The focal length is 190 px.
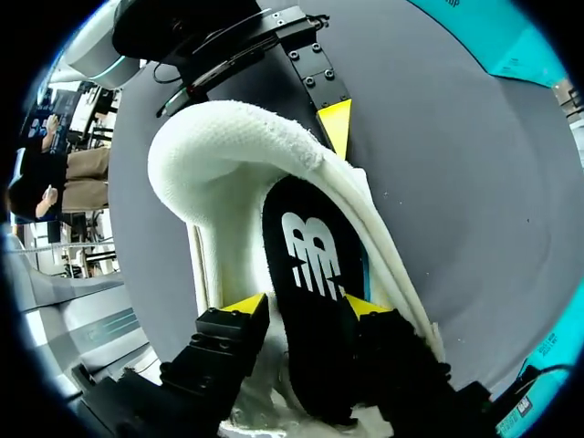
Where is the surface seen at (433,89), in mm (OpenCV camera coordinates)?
(113, -119, 109)

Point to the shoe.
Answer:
[227, 147]

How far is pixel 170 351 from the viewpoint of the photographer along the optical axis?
20.8 cm

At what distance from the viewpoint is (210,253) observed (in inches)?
4.02

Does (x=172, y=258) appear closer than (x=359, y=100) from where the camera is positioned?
No

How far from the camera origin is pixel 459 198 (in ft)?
0.371

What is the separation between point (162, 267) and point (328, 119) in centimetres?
24.3

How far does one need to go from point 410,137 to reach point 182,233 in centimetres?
23.1

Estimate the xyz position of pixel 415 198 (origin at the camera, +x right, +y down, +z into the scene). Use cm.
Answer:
(7.9, -1.9, 12.2)

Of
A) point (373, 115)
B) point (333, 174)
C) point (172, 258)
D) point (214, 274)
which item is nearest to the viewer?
point (333, 174)

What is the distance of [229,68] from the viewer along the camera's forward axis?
8.9 centimetres

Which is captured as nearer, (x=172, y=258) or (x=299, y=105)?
(x=299, y=105)

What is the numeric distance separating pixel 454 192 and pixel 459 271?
6.3cm

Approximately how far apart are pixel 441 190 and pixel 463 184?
0.023 meters

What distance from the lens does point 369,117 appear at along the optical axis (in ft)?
0.414

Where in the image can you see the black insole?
[311,255]

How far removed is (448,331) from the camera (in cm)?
11.7

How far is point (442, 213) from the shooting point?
11.8 centimetres

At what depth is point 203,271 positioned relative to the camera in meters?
0.105
